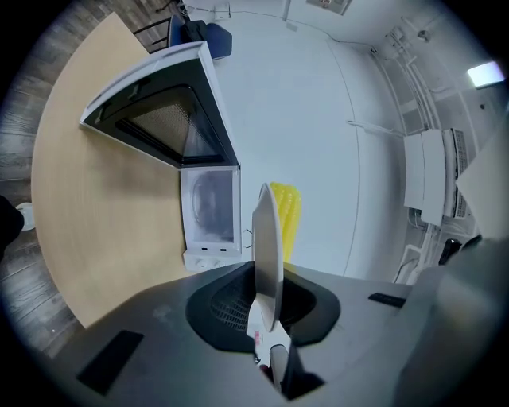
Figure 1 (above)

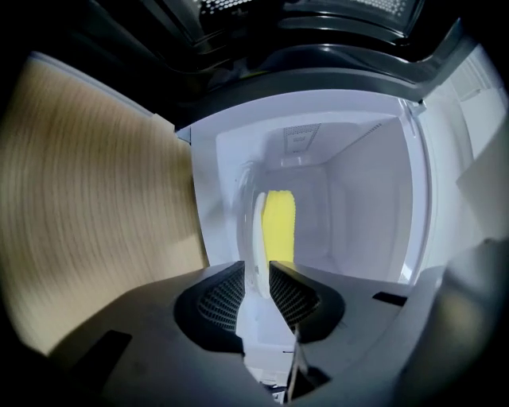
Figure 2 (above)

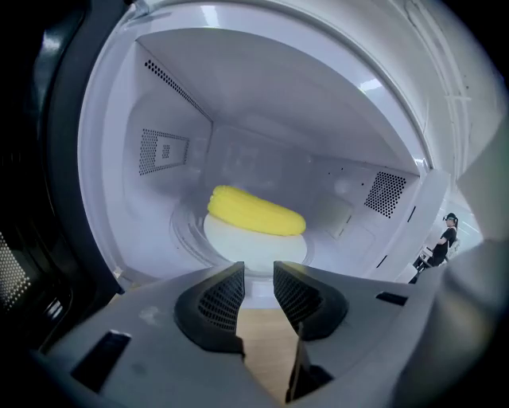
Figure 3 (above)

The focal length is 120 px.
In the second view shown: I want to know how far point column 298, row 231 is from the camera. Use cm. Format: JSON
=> {"value_cm": 31.4}
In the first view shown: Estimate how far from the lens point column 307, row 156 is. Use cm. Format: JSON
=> {"value_cm": 92.2}
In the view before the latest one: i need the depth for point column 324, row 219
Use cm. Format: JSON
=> {"value_cm": 30.3}
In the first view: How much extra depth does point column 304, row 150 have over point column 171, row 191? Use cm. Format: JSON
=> {"value_cm": 55.3}
